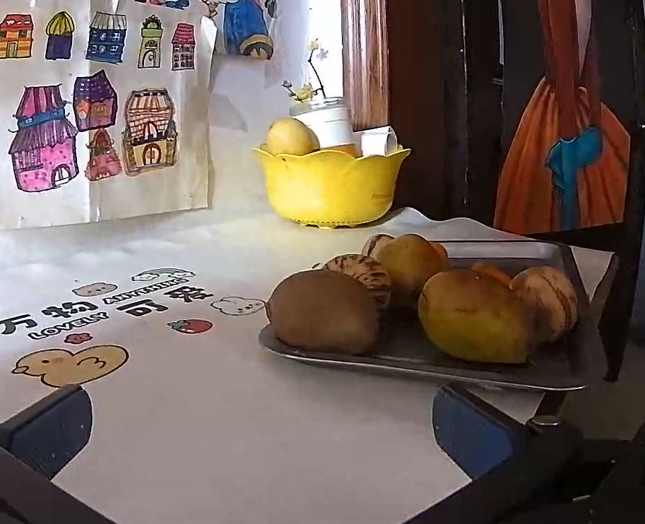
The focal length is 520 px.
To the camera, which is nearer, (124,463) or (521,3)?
(124,463)

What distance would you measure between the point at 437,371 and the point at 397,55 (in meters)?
0.627

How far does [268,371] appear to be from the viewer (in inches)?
11.41

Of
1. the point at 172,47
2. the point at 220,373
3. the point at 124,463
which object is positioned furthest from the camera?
the point at 172,47

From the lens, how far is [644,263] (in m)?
1.648

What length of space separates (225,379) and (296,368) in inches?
1.64

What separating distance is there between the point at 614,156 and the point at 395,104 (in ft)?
2.624

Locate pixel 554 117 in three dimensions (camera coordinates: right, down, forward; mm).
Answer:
(518, -314, 1059)

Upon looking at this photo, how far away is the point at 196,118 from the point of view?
0.643m

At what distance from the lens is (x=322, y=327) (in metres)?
0.292

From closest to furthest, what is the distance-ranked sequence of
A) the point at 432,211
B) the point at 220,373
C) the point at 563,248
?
the point at 220,373 → the point at 563,248 → the point at 432,211

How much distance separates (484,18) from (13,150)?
851 millimetres

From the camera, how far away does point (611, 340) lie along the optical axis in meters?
1.430

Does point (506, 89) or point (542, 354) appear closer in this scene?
point (542, 354)

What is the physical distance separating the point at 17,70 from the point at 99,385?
0.360 meters

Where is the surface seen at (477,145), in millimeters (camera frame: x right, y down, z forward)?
(297, -218, 956)

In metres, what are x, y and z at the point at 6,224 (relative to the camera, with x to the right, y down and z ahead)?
(-0.305, -0.037, 0.447)

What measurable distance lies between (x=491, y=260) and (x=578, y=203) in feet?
2.721

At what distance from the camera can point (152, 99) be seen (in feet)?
1.911

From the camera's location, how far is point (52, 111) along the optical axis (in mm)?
480

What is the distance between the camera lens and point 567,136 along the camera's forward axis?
3.604 ft

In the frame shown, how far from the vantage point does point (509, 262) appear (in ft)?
1.580

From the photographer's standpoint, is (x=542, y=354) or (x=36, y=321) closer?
(x=542, y=354)
